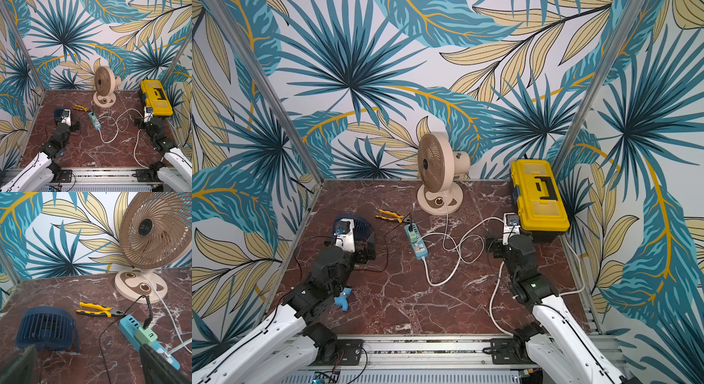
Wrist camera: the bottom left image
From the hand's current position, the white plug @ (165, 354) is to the right.
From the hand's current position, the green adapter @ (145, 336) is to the right.
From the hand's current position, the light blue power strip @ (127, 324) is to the right.
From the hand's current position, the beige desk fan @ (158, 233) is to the right.
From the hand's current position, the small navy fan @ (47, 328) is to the left.
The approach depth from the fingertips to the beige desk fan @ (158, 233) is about 10.9 in.
